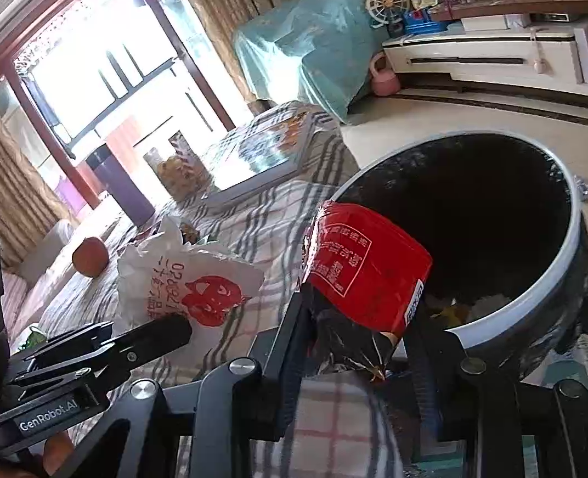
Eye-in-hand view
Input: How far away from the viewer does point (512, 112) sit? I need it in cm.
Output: About 107.4 cm.
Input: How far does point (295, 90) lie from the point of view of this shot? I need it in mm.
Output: 1872 mm from the camera.
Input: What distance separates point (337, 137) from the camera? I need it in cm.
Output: 53.8 cm, roughly.
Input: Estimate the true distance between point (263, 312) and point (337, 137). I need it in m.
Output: They're about 0.364 m apart.
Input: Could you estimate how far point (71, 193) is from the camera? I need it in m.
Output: That's 2.512 m.
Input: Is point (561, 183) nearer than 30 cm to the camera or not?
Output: Yep.
